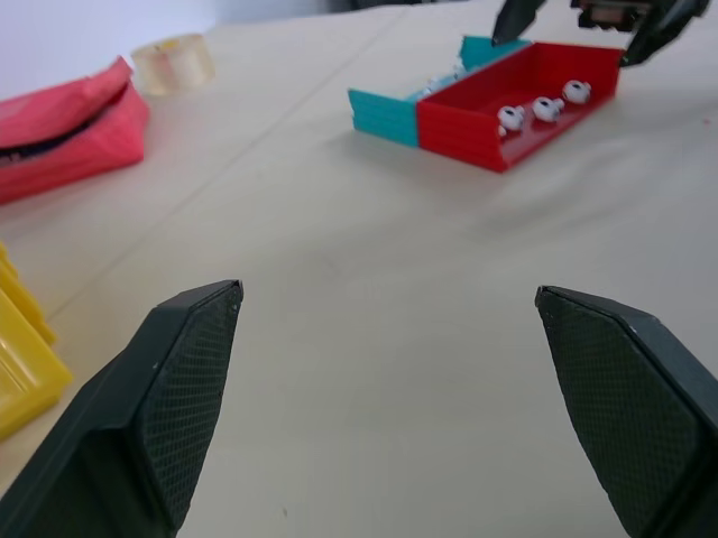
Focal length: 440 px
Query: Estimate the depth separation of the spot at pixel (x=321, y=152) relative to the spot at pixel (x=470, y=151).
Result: 69 millimeters behind.
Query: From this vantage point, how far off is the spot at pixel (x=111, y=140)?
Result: Roughly 413 millimeters from the viewpoint.
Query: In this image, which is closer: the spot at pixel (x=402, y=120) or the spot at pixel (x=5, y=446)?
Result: Closer: the spot at pixel (x=5, y=446)
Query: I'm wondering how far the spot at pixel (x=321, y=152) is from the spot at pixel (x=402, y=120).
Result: It comes to 76 millimeters.
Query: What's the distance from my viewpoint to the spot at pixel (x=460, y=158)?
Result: I'd estimate 325 millimeters.
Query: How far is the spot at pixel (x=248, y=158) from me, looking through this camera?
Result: Estimated at 403 millimeters.
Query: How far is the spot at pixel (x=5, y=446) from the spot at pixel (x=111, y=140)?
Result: ~305 millimeters
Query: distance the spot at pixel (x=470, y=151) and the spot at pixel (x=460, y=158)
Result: My estimate is 13 millimeters.
